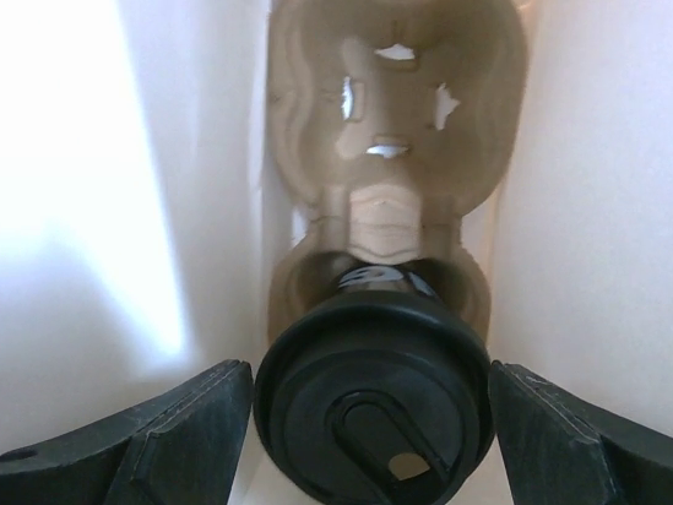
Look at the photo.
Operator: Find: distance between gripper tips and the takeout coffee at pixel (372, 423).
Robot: 2.4 cm
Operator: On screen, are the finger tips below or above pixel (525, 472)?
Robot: above
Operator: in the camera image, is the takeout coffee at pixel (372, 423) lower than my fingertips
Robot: yes
